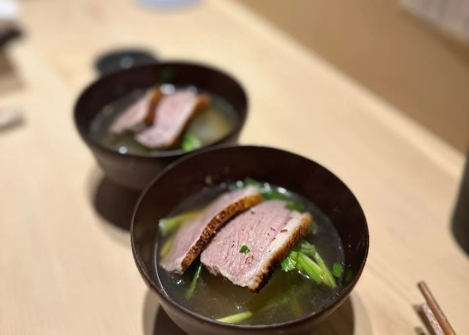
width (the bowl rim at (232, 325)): 11.4 cm
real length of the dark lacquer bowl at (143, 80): 11.7 cm
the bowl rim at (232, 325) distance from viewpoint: 32.5 cm
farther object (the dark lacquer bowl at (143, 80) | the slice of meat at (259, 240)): The dark lacquer bowl
